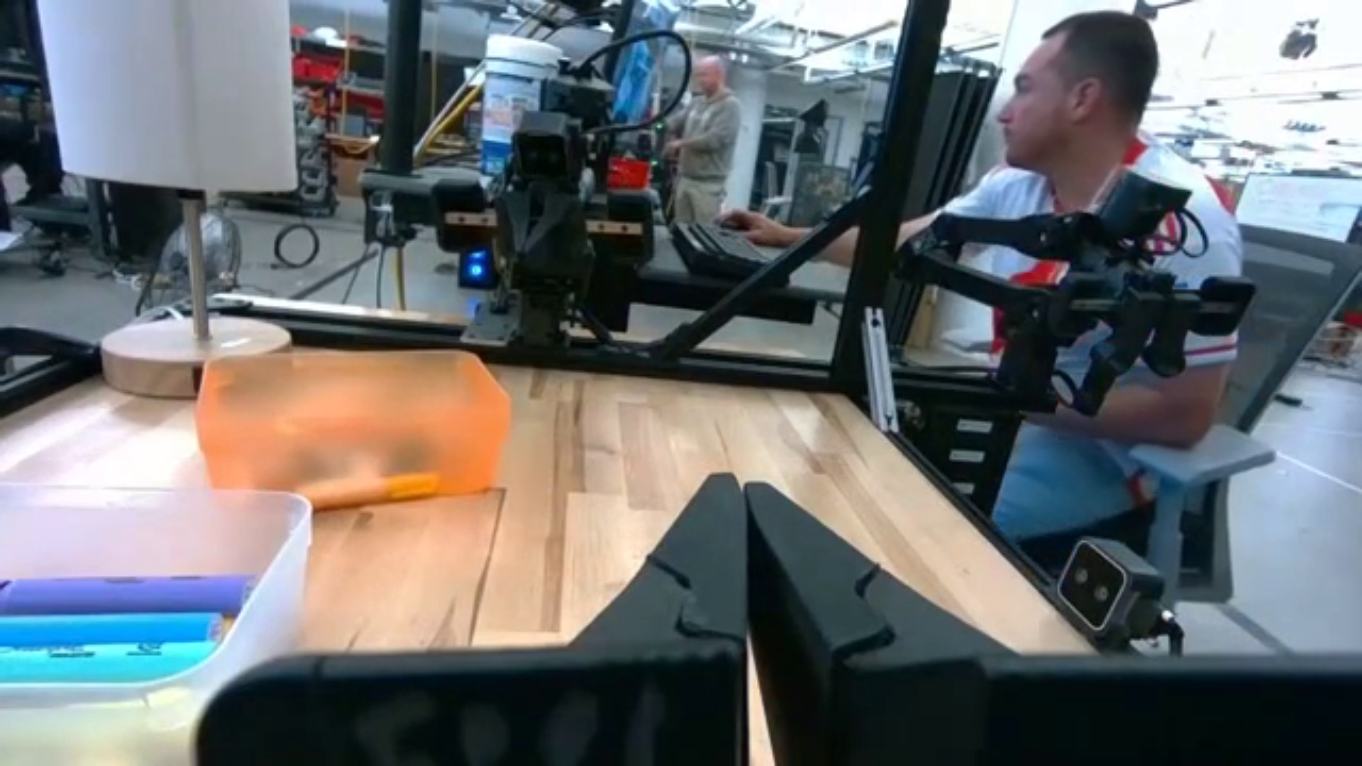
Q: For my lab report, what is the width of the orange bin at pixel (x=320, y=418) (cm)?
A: About 8.4 centimetres across.
